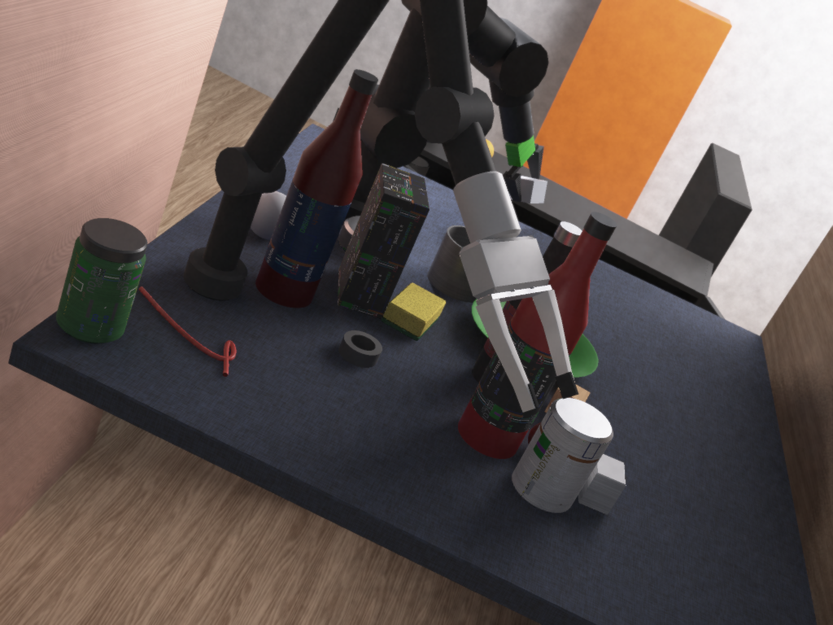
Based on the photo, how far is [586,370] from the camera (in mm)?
1387

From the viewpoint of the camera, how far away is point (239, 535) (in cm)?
221.6

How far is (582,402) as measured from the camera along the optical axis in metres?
1.115

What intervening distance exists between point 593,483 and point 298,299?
424mm

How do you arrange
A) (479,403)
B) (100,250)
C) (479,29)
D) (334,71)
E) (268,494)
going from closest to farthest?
(100,250) → (334,71) → (479,403) → (479,29) → (268,494)

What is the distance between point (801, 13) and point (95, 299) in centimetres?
346.7

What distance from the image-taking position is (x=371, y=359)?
3.975 feet

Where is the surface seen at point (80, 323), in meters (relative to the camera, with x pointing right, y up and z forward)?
(-0.343, -0.011, 1.030)

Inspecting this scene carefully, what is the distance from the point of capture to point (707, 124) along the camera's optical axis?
13.242ft

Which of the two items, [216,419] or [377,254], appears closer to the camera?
[216,419]

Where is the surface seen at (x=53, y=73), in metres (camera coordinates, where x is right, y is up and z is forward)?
(-0.472, 0.310, 1.314)

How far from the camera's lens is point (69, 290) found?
1023 mm

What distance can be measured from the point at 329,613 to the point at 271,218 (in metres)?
1.082

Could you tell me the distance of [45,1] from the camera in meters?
1.214

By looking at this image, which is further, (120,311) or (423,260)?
(423,260)

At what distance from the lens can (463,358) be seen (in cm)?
132.7

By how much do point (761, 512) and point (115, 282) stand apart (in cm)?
84.3
